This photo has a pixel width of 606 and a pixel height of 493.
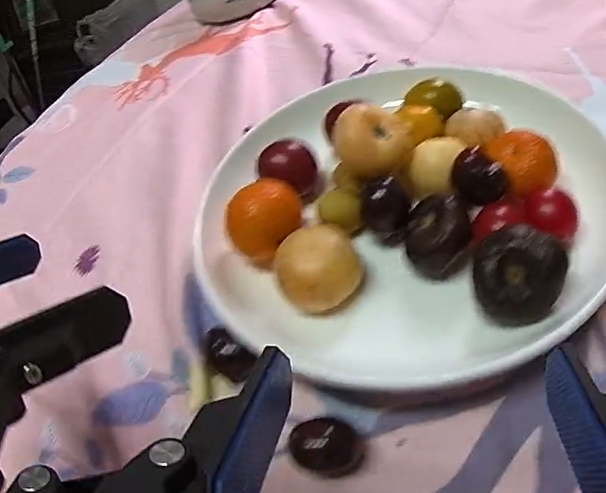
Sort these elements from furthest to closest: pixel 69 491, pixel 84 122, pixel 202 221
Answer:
pixel 84 122 → pixel 202 221 → pixel 69 491

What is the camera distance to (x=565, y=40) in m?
0.391

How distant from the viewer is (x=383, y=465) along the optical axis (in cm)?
20.3

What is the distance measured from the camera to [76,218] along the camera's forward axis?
0.396 m

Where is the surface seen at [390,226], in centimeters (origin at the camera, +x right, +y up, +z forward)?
(4.7, 1.1, 26.2)

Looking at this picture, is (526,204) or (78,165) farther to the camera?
(78,165)

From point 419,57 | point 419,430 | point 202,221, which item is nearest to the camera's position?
point 419,430

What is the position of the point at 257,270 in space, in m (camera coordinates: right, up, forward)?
(-0.027, -0.014, 0.288)

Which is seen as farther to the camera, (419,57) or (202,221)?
(419,57)

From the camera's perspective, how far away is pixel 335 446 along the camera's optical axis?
196 mm

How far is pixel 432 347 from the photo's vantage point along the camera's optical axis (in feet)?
0.747

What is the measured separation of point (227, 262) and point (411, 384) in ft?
0.449

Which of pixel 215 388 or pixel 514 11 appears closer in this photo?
pixel 215 388

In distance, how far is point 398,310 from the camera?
0.814ft

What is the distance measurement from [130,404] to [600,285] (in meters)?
0.255

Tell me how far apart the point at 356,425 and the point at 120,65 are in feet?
1.875

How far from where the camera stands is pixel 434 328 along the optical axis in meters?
0.234

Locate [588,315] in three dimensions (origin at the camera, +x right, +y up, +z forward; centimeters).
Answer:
(12.1, -3.1, 18.4)

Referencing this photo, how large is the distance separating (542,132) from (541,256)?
0.439ft

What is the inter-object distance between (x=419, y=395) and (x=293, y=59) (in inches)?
14.83

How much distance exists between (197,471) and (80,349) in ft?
0.218

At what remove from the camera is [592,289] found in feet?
0.646

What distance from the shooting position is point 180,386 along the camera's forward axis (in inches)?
10.15
